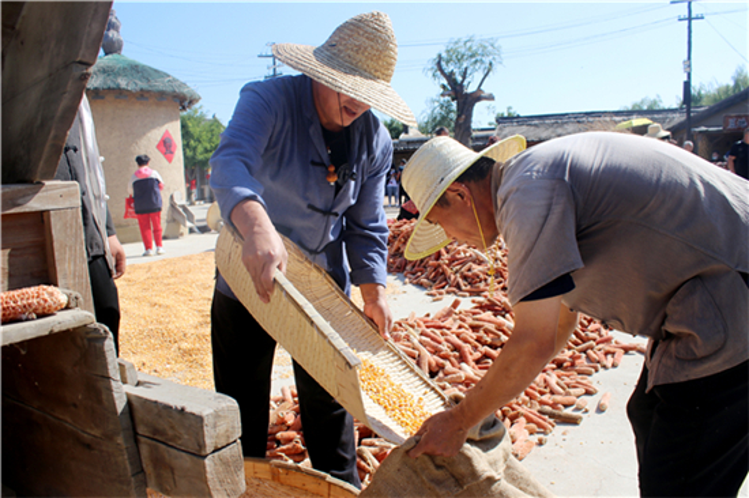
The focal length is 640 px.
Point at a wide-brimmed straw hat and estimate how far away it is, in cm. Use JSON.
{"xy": [354, 63], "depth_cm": 186.5}
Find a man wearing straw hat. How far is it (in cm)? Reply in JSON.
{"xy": [313, 204], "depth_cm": 194.2}
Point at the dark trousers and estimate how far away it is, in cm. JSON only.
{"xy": [255, 392], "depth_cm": 201.5}
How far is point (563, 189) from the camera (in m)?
1.400
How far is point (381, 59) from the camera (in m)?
1.874
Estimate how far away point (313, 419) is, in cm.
201.0
